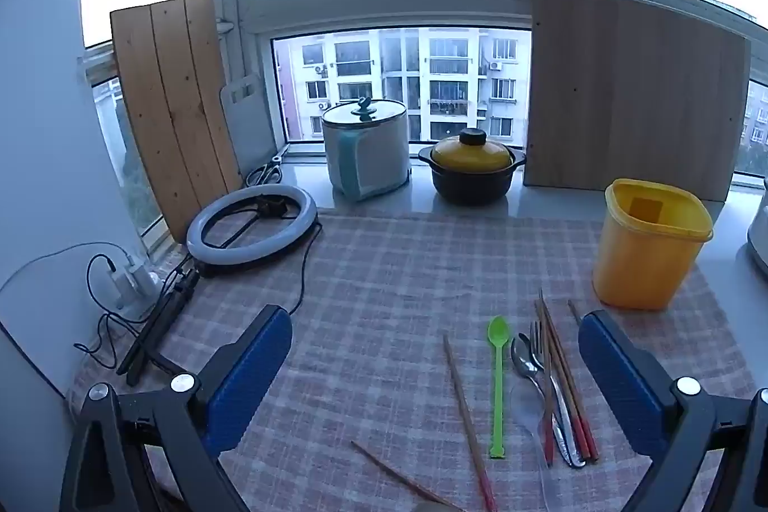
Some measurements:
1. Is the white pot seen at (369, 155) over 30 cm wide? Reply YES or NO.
NO
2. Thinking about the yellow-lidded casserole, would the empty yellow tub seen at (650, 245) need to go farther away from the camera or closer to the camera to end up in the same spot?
Farther
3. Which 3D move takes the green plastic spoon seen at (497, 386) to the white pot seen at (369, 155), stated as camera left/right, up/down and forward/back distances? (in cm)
17.9 cm left, 28.5 cm up and 27.5 cm forward
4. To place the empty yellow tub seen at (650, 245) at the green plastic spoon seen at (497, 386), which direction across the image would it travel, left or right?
Left
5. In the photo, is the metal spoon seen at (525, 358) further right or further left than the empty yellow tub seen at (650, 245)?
Left
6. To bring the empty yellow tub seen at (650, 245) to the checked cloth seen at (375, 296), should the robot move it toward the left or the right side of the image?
Left
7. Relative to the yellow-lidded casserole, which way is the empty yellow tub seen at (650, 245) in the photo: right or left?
Right
